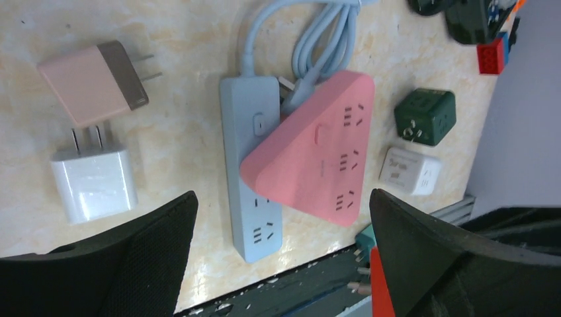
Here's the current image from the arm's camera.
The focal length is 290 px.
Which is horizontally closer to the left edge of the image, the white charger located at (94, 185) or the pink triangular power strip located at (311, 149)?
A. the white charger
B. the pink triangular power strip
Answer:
A.
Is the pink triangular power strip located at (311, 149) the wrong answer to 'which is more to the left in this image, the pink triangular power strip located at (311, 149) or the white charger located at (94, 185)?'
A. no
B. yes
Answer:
B.
